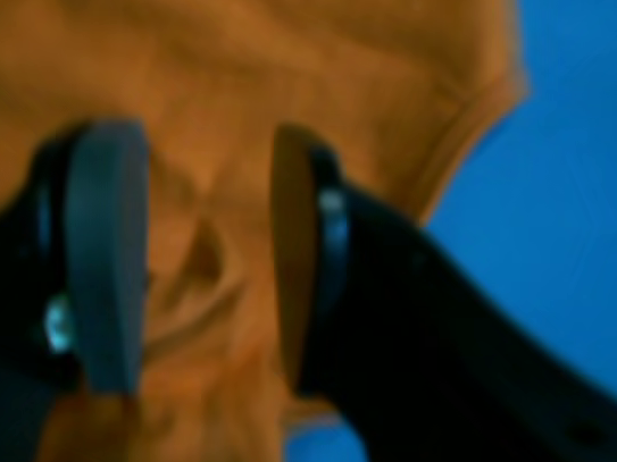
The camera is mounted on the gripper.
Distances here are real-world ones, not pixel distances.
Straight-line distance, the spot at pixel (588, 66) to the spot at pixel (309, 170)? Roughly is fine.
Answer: around 165 mm
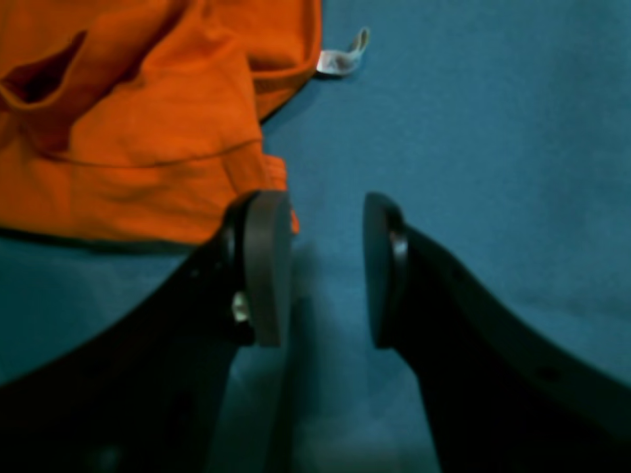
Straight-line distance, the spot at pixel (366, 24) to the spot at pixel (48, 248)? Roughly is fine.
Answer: around 209 mm
